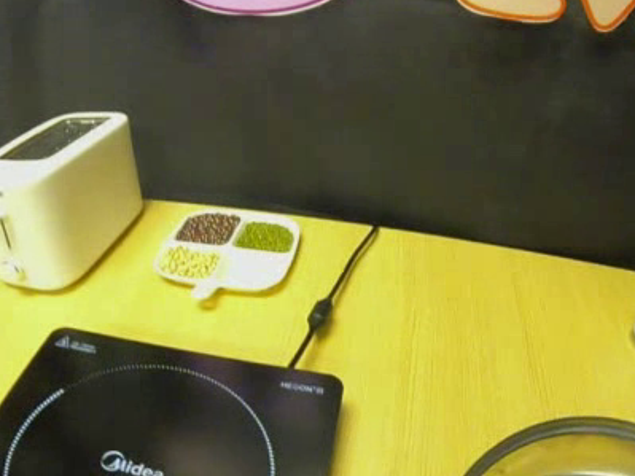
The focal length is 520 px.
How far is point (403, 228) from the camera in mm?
659

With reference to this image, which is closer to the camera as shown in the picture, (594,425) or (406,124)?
(594,425)

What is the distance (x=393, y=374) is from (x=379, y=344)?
44 millimetres

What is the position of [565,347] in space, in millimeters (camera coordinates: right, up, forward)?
(272, -127, 495)

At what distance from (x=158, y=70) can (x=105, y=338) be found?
1.282 ft

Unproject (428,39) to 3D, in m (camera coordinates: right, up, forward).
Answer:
(0.117, 0.250, 0.507)

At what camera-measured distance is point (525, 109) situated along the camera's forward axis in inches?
20.84

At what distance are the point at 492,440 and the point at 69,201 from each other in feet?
1.632

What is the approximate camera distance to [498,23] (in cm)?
48.3

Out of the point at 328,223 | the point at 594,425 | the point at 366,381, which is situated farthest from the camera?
the point at 328,223

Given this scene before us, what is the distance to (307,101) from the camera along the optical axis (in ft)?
1.896

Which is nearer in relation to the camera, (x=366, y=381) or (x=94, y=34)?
(x=366, y=381)

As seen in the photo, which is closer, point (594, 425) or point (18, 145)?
point (594, 425)

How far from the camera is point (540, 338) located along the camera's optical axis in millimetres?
506

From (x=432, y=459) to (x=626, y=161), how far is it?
0.465m

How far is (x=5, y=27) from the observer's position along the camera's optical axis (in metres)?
0.576

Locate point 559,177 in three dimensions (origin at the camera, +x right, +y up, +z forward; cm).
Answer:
(29.4, 9.4, 57.3)

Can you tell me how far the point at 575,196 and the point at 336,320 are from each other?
351 mm

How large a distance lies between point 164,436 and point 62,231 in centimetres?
29.6

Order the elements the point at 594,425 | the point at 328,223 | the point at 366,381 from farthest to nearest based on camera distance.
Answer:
1. the point at 328,223
2. the point at 366,381
3. the point at 594,425

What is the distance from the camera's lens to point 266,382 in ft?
1.221

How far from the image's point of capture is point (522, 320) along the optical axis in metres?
0.531

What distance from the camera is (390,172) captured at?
61.5cm
